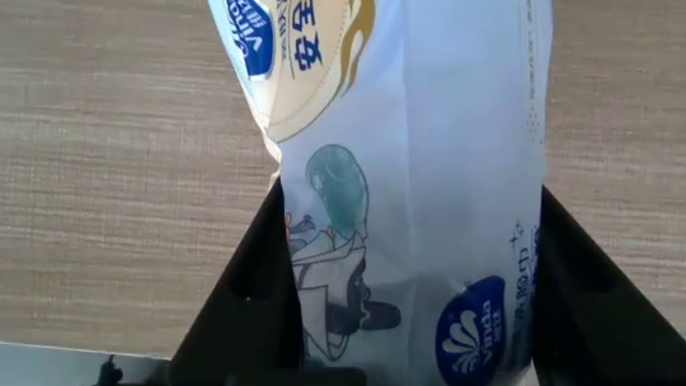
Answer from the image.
What is the distance between the camera and point column 605, row 227? Roughly is fine.
21cm
What is the distance between the camera and point column 598, row 14? Roughly is fine.
21cm
What is the distance between the camera and point column 173, row 102? Roughly is fine.
24cm
What is the distance between the camera and point column 581, row 193? Roughly is fine.
21cm
